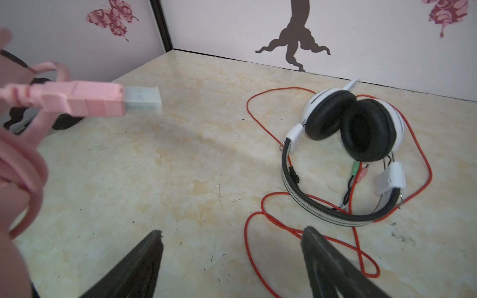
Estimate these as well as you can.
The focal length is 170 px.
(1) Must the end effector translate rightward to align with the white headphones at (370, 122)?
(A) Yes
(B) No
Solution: A
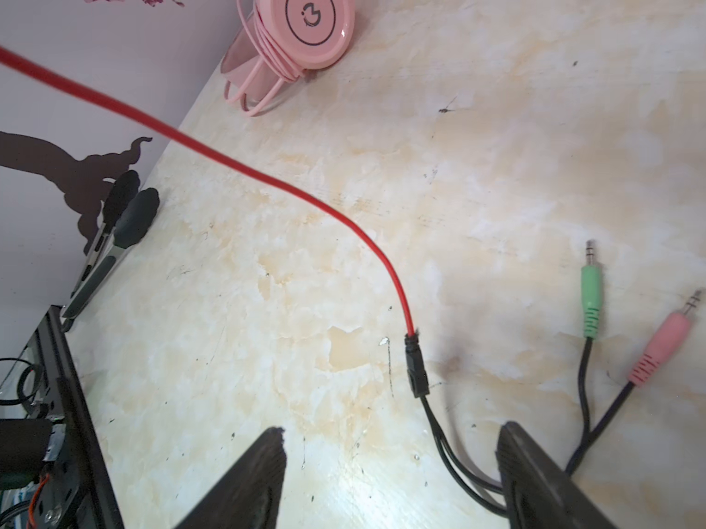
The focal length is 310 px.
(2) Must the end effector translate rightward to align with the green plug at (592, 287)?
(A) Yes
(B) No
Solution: A
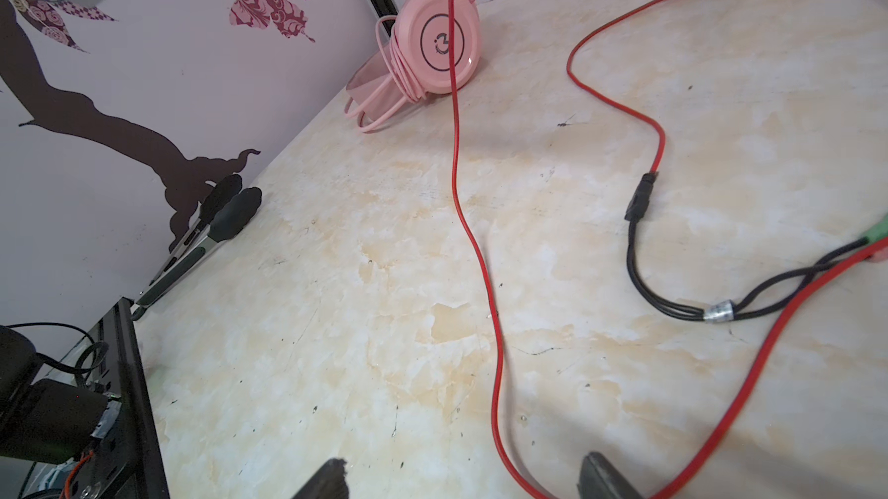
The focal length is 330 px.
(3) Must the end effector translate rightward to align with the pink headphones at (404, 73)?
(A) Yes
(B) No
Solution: B
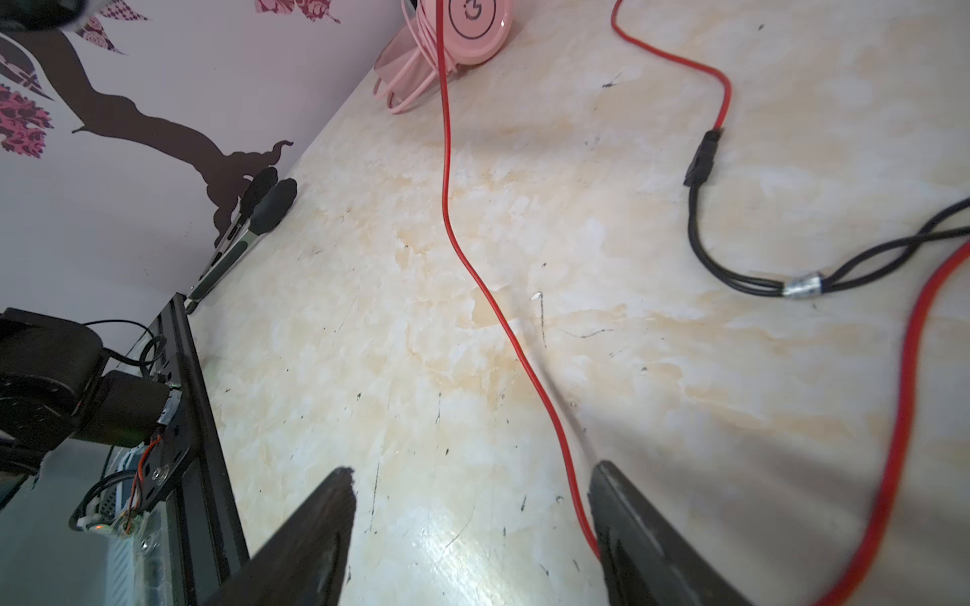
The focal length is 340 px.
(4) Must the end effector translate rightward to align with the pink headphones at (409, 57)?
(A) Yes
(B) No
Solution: B
